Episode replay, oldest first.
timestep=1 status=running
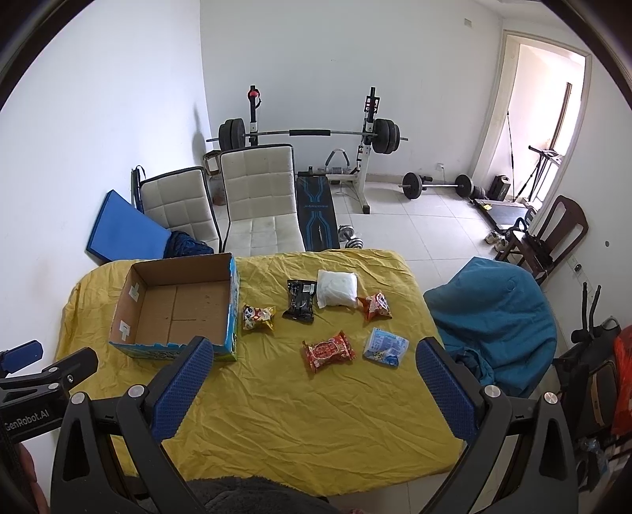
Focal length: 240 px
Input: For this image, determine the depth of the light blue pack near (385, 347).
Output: 0.536 m
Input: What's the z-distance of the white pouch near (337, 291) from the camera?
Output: 0.631 m
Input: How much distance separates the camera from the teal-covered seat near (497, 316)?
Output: 0.625 m
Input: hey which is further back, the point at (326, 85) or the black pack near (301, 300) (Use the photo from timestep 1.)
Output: the point at (326, 85)
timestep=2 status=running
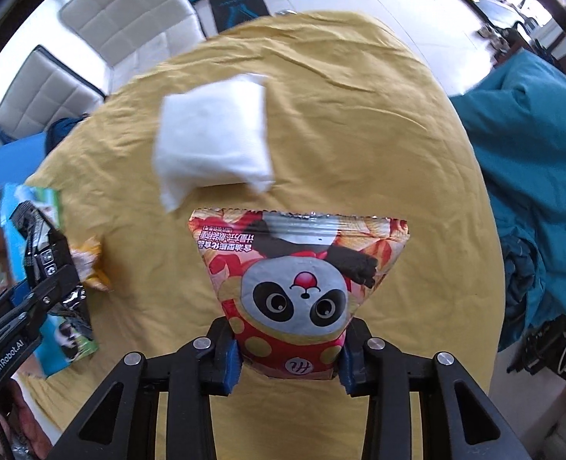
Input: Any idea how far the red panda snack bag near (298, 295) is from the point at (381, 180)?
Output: 0.143 m
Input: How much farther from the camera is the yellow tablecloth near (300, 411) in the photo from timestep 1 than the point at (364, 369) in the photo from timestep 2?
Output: 0.398 m
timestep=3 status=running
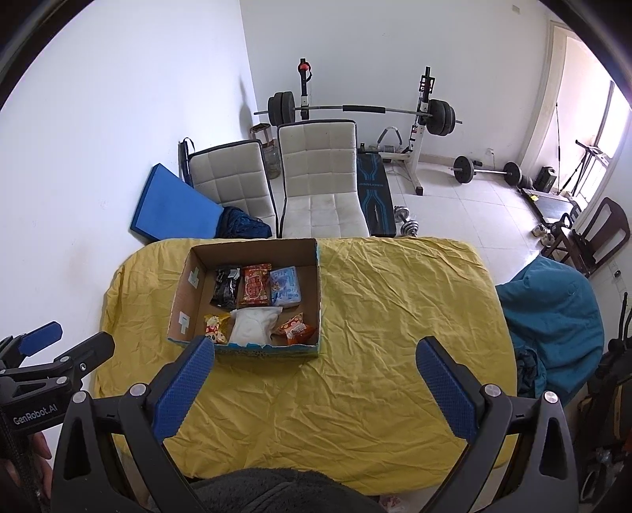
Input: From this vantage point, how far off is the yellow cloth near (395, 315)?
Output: 0.568 m
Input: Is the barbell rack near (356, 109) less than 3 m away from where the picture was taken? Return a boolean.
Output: true
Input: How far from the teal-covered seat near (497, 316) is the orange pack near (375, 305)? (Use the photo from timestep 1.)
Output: 0.452 m
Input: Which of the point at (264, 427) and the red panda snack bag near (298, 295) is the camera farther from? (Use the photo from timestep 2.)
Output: the point at (264, 427)
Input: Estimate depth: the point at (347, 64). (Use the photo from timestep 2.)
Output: 0.181 m
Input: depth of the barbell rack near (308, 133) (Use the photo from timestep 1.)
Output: 1.773 m
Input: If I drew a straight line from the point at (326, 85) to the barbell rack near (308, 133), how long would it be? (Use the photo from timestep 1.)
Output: 0.529 m
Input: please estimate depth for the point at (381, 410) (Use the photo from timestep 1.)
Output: 0.462 m
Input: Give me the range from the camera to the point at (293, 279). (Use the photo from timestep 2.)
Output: 0.067 m
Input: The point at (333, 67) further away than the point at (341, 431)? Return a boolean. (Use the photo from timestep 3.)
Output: true
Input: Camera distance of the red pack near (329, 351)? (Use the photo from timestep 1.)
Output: 0.530 m
